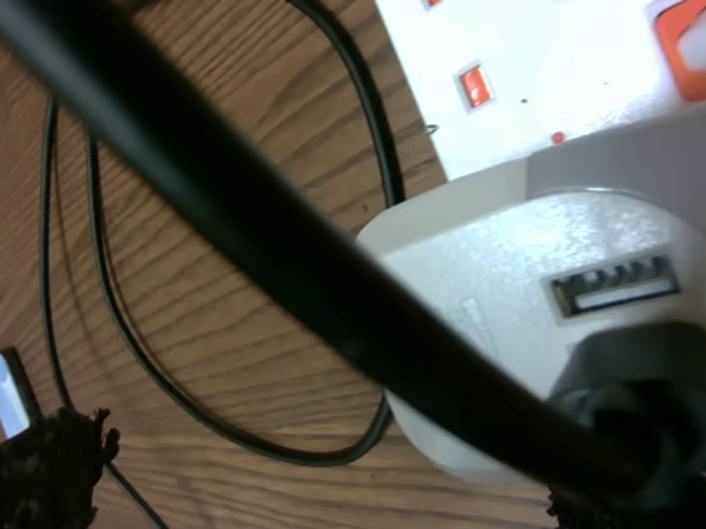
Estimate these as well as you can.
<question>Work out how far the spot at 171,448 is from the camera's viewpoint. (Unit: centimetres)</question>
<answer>24.9 centimetres</answer>
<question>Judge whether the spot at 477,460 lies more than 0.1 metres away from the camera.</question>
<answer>no</answer>
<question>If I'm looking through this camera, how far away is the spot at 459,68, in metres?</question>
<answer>0.095 metres</answer>
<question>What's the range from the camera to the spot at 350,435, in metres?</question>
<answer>0.173 metres</answer>
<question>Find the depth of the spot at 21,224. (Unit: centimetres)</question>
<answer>29.3 centimetres</answer>
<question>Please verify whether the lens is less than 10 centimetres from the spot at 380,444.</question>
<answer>no</answer>
